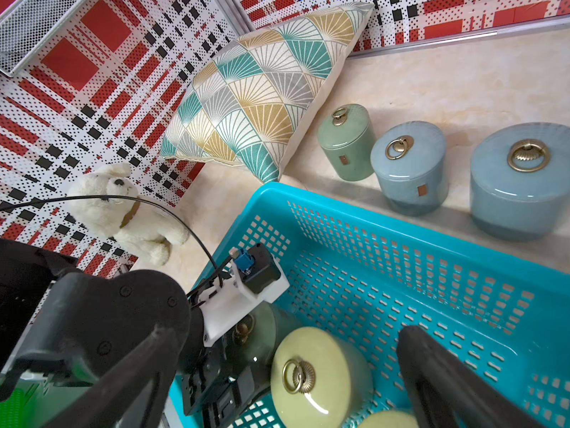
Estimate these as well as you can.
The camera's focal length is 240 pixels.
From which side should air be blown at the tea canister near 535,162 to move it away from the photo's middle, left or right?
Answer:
left
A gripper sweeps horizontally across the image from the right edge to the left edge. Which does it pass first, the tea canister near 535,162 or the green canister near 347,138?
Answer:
the tea canister
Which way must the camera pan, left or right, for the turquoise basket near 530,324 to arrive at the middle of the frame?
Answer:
right
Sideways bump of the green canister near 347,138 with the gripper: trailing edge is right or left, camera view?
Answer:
left
